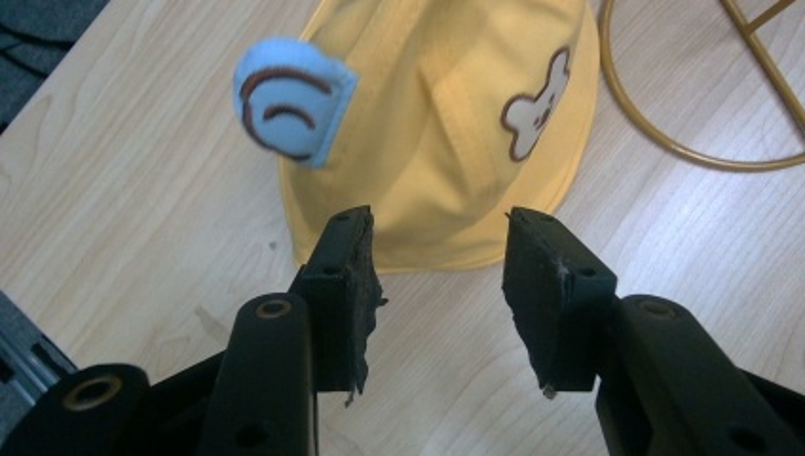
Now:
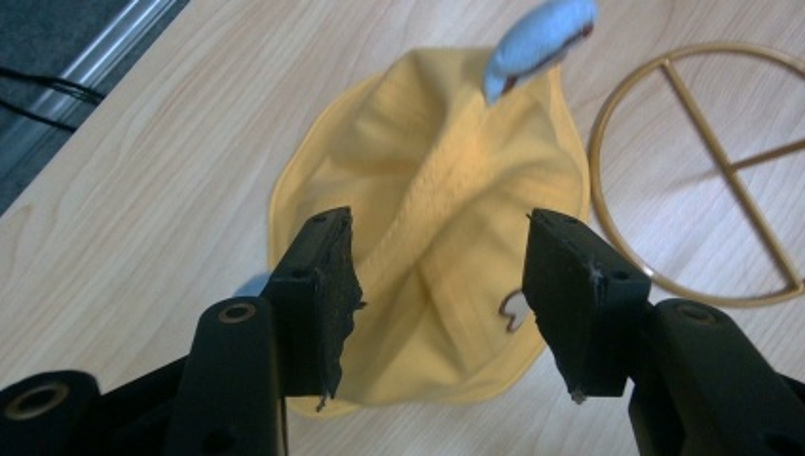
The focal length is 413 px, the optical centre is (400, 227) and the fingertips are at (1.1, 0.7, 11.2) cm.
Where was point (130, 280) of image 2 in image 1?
[146, 161]
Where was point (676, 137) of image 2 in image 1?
[692, 2]
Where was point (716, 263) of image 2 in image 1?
[732, 127]
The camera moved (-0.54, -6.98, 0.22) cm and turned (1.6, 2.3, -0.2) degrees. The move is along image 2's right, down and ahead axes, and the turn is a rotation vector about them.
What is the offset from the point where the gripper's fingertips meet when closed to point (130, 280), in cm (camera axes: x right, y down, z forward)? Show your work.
Match in image 1: (146, 161)
Lens distortion: small
Corrected for the turn = (146, 161) rotated by (-1.6, -2.3, 0.2) degrees = (124, 170)
Disparity in y = 170 − 280 = -110 px
Pixels from centre = 170 − 227 = -57 px
Depth = (focal length × move down − pixels from centre × move ahead) / disparity = (413 × (-6.98) − (-57) × 0.22) / (-110) = (-2882.74 − (-12.54)) / (-110) = -2870.2 / (-110) = 26.1 cm
Right of the camera ≈ -17.3 cm
Down from the camera ≈ 3.4 cm
From the fingertips = (right, down, depth) − fingertips = (-17.3, 3.4, 26.1) − (1.1, 0.7, 11.2) = (-18.4, 2.7, 14.9) cm
Would closing now pinch that exact spot? no
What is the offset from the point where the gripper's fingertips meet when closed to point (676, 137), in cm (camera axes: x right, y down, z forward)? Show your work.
Match in image 1: (692, 2)
Lens distortion: small
Corrected for the turn = (692, 2) rotated by (-1.6, -2.3, 0.2) degrees = (665, 23)
Disparity in y = 23 − 137 = -114 px
Pixels from centre = 23 − 227 = -204 px
Depth = (focal length × move down − pixels from centre × move ahead) / disparity = (413 × (-6.98) − (-204) × 0.22) / (-114) = (-2882.74 − (-44.88)) / (-114) = -2837.86 / (-114) = 24.9 cm
Right of the camera ≈ 16.9 cm
Down from the camera ≈ -5.5 cm
From the fingertips = (right, down, depth) − fingertips = (16.9, -5.5, 24.9) − (1.1, 0.7, 11.2) = (15.8, -6.2, 13.7) cm
Would closing now pinch that exact spot? no
